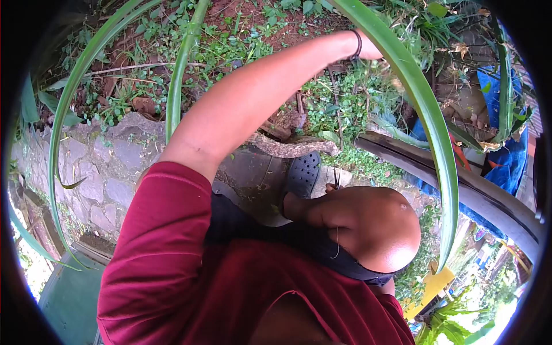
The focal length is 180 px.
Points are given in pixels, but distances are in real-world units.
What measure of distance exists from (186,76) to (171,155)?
0.273m

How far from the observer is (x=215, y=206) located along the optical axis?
0.354m

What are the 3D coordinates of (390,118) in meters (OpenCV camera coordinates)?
(0.358, -0.188, 0.459)

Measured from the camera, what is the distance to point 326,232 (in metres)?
0.283

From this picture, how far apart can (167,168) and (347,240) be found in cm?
25.1

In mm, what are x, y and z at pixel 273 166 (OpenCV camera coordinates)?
(-19, -38, 618)

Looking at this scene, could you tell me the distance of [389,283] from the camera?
1.082 ft

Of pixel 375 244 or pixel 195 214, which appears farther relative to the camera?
pixel 375 244

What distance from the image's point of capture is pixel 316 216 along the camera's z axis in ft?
1.088

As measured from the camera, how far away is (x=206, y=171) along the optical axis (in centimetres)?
18.1

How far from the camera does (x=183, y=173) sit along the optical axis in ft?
0.502

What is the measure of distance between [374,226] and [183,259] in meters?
0.224

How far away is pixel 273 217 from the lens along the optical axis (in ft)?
2.292

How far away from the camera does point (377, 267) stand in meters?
0.183

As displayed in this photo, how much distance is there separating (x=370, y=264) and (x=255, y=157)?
492 millimetres

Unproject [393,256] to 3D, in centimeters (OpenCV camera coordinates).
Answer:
(14.3, 9.9, 16.9)

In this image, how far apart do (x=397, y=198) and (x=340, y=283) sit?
164mm

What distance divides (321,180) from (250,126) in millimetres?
493

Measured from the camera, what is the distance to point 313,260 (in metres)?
0.292
